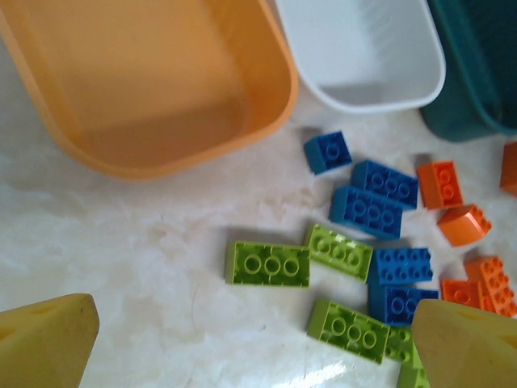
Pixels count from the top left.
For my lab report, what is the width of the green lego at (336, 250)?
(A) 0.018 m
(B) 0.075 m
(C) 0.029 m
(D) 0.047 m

(C) 0.029 m

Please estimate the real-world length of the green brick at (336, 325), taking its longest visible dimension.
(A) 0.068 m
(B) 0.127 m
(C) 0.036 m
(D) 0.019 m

(A) 0.068 m

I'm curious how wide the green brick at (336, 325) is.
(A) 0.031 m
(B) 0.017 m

(A) 0.031 m

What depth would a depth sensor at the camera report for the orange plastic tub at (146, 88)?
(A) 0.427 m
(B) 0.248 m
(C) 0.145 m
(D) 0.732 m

(B) 0.248 m

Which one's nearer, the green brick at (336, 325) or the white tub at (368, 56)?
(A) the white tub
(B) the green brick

(B) the green brick

